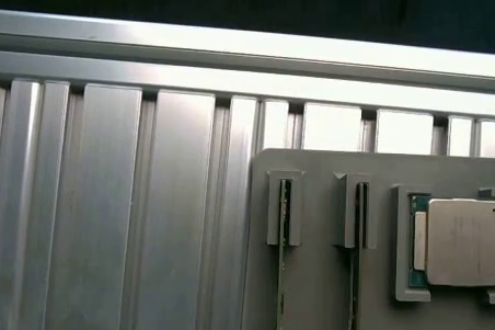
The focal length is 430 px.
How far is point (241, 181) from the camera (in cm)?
23.2
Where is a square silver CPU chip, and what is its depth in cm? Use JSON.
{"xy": [464, 227], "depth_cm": 21.2}
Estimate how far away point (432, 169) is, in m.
0.228
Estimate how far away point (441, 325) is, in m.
0.223
